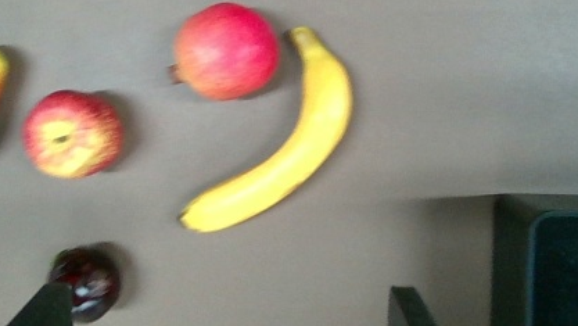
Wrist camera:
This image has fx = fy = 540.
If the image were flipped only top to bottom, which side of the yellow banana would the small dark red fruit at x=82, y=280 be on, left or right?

Left

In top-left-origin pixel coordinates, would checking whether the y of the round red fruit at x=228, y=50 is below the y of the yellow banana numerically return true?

Yes

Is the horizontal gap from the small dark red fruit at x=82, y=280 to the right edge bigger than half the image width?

Yes

